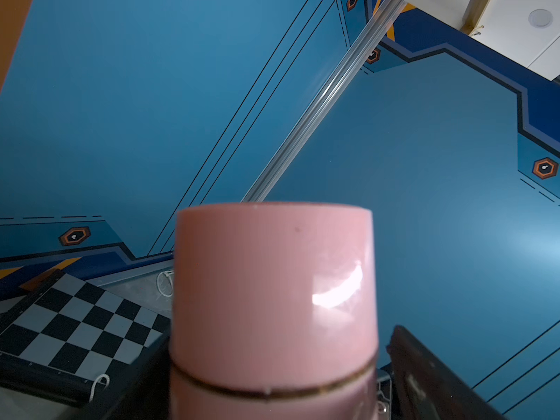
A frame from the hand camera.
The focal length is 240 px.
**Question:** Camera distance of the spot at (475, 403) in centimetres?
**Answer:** 6.2

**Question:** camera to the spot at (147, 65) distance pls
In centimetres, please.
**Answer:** 33.4

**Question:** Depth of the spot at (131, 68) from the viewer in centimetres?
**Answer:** 32.2

